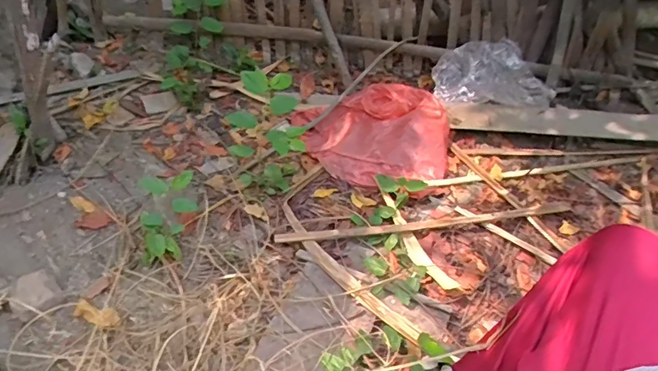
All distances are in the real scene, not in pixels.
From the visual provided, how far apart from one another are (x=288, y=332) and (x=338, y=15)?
36.02 inches

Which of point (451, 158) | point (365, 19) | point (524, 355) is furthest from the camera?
point (365, 19)

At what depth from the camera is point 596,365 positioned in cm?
50.3

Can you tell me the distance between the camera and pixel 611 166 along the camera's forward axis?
1.273m

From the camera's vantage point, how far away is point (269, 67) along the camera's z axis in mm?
1417

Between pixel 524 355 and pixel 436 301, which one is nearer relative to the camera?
pixel 524 355

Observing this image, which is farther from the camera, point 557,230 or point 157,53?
point 157,53

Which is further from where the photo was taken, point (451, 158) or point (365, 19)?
point (365, 19)

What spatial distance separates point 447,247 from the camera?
1050 millimetres

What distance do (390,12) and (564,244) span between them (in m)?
0.768

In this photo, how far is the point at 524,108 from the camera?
1294mm

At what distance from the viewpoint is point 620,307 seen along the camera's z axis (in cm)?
52.5

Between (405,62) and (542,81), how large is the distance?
0.379 meters

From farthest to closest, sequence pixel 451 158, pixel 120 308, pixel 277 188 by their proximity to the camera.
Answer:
pixel 451 158 → pixel 277 188 → pixel 120 308

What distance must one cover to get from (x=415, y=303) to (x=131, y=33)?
1.105m

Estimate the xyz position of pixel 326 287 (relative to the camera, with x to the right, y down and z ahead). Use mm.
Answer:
(-5, 191, 909)

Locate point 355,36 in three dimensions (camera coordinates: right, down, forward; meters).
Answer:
(0.076, -0.431, 1.401)

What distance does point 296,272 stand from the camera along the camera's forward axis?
940 millimetres

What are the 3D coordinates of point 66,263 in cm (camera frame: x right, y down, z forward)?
(-48.9, 14.5, 90.0)

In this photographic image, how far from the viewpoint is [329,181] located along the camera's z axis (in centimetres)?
114.3

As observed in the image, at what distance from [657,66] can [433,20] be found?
0.836m

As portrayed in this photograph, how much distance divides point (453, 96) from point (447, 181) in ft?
0.812

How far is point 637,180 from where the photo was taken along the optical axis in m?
1.300
